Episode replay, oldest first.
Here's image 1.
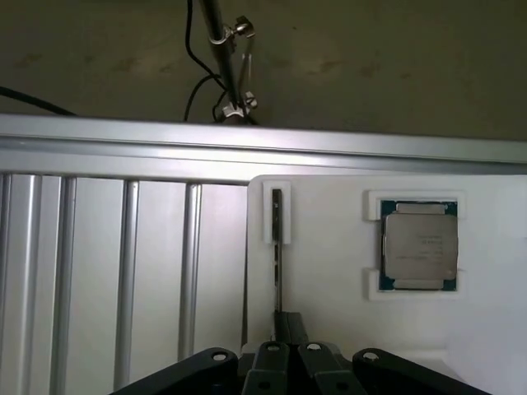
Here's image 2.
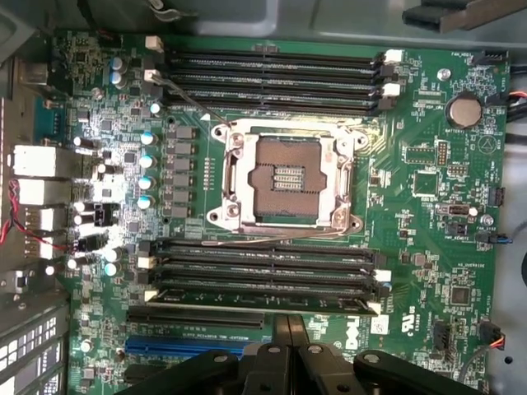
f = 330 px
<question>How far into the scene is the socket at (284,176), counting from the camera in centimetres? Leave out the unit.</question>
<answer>21.5</answer>
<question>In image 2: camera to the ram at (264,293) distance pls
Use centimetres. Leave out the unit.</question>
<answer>21.3</answer>
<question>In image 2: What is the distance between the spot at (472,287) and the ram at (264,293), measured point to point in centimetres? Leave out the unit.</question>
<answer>14.2</answer>
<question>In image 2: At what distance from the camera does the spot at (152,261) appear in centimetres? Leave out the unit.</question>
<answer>20.2</answer>
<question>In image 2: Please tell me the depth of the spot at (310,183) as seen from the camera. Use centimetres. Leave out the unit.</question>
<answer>21.4</answer>
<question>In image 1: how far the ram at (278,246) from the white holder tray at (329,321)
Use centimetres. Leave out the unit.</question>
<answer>6.1</answer>
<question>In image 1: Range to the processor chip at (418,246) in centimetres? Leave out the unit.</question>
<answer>18.5</answer>
